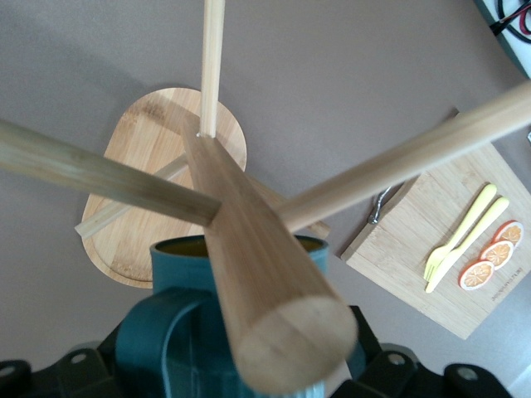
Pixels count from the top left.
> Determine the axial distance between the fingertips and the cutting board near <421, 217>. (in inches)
Approximately 10.4in.
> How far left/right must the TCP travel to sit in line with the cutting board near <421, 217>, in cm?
21.3cm to the right.
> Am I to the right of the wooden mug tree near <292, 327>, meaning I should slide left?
No.
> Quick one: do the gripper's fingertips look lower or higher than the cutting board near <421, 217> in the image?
Lower.
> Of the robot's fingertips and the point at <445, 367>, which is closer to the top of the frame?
The robot's fingertips.
